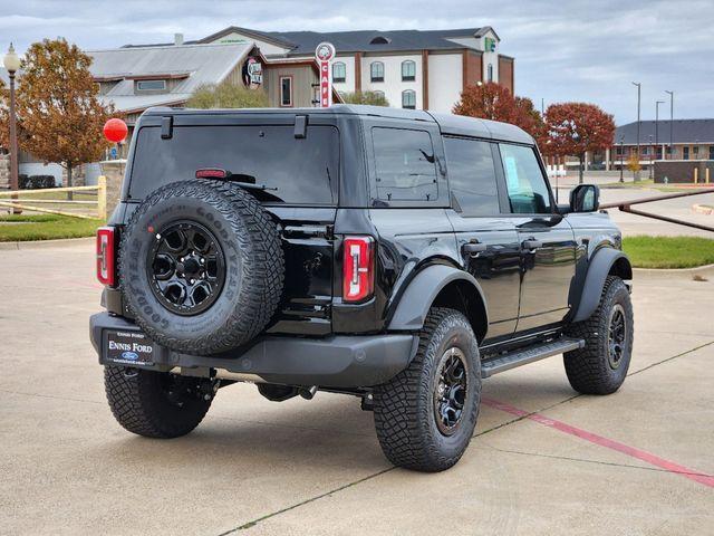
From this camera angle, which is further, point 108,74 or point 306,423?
point 108,74

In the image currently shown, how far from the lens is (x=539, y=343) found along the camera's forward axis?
8312mm

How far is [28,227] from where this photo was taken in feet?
86.1

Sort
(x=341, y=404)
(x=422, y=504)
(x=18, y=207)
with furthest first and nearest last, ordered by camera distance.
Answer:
(x=18, y=207)
(x=341, y=404)
(x=422, y=504)

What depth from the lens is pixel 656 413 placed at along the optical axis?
7.99 meters

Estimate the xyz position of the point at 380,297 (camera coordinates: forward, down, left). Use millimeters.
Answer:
(6023, 154, -125)

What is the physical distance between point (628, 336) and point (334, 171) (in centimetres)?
382

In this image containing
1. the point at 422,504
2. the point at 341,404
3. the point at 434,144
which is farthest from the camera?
the point at 341,404

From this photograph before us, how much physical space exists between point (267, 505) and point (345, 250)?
1.33m

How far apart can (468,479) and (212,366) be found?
150 centimetres

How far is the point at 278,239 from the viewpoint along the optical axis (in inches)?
233

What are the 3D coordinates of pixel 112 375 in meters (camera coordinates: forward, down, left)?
(6.92, 0.64, 1.47)

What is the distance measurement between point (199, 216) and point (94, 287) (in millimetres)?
10478

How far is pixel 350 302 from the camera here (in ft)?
19.5

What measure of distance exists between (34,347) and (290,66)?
66.2 m

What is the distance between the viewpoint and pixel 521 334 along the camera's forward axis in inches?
312

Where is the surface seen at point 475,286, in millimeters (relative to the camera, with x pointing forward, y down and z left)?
(6738, 107, -692)

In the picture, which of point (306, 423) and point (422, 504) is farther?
point (306, 423)

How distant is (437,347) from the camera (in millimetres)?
6250

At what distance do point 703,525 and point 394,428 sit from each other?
1643mm

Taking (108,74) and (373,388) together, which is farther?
(108,74)

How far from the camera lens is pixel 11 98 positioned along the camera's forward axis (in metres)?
32.5

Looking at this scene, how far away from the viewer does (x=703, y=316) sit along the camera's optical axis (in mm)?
13148
